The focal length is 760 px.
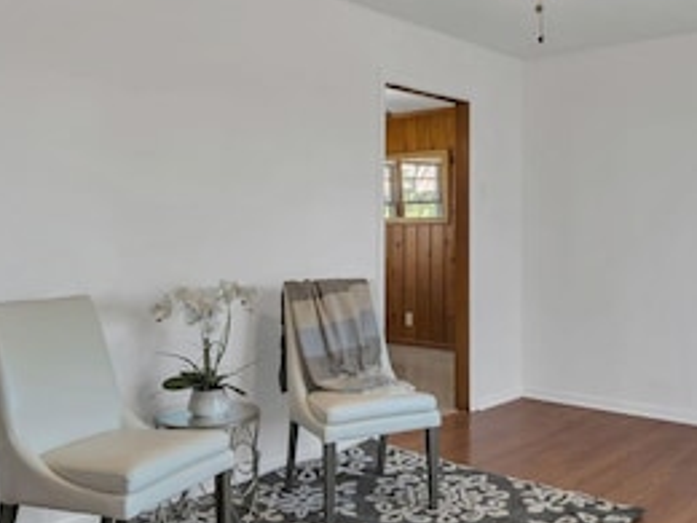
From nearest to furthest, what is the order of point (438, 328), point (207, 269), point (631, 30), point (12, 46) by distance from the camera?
1. point (12, 46)
2. point (207, 269)
3. point (631, 30)
4. point (438, 328)

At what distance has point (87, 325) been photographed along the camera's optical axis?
2.98 metres

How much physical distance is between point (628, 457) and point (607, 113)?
2.31m

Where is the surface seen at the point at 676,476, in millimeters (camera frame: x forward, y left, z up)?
(3642, -1651, -1070)

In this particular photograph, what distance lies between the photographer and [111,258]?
3.39m

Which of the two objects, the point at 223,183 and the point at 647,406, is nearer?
the point at 223,183

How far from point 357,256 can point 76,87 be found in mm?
1766

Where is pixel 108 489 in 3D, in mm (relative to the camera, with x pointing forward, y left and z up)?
(2407, 686, -669)

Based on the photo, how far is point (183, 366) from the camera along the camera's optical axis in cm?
362

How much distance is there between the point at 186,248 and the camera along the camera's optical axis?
3.64 m

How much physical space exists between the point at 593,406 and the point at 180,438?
328cm

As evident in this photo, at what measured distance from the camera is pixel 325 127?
13.8ft

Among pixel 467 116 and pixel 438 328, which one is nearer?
pixel 467 116

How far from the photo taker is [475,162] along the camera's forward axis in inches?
202

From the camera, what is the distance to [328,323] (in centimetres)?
369

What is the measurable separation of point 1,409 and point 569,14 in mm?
3457

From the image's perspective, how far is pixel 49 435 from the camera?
2733 millimetres

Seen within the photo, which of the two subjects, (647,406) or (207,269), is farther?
(647,406)

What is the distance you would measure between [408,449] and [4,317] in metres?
2.32

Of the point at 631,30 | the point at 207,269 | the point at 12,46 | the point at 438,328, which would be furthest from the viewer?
the point at 438,328

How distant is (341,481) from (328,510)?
0.64 m

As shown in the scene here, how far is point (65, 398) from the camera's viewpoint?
2.81 metres

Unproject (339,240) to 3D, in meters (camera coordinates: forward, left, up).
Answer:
(4.31, 0.02, 0.13)
